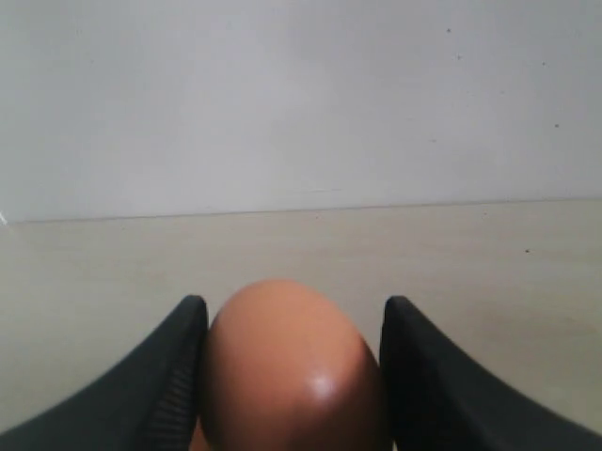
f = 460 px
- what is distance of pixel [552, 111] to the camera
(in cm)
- 25.8 cm
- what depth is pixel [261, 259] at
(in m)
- 0.335 m
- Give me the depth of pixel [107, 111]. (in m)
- 0.426 m
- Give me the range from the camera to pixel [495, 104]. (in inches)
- 10.6 in
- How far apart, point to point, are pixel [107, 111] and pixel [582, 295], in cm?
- 39.2 cm
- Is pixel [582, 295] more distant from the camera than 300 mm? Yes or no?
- no
